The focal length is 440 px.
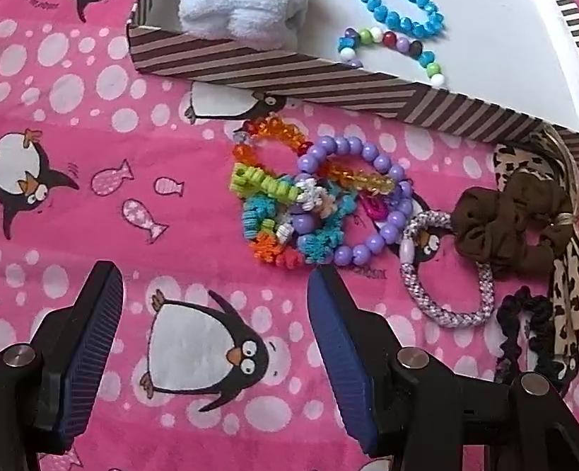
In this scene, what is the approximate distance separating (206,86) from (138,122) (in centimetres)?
4.1

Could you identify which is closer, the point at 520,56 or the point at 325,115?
the point at 325,115

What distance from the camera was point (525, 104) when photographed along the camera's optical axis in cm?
26.6

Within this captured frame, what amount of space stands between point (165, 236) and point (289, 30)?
0.389ft

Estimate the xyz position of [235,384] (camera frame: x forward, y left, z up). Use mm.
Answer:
(174, 20, -63)

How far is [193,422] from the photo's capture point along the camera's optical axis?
165 millimetres

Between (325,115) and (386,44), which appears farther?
(386,44)

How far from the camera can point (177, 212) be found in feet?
0.629

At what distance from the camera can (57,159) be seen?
0.607ft

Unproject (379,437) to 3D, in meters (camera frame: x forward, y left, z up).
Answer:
(0.071, -0.017, -0.036)

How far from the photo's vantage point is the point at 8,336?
155mm

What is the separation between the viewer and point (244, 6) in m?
0.164

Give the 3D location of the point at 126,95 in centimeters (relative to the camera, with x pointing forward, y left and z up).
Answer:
(20.4, 8.3, 7.1)

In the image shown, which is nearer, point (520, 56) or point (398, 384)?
point (398, 384)

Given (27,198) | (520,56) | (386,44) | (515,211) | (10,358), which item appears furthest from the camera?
(520,56)

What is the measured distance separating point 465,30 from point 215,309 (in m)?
0.258

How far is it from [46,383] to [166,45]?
0.553ft

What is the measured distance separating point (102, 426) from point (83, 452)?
0.015 metres

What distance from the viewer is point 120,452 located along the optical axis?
154mm

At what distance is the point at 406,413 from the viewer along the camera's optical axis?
7.5cm

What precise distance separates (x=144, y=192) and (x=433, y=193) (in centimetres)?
14.8

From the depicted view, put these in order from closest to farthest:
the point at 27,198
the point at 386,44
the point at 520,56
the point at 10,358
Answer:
the point at 10,358 < the point at 27,198 < the point at 386,44 < the point at 520,56

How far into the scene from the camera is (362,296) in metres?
0.198
